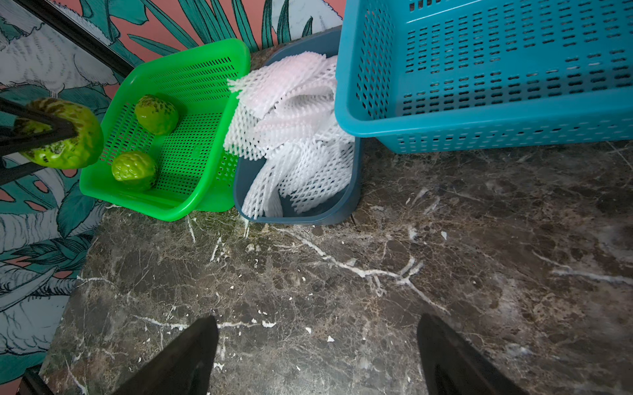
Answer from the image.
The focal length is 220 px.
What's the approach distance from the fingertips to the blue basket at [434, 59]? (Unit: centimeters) 27.5 cm.
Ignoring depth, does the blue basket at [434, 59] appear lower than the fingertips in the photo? No.
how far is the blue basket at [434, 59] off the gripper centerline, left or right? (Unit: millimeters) Right: 154 mm.
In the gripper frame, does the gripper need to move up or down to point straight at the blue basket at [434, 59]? Up.
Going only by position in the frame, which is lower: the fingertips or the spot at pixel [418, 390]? The spot at pixel [418, 390].
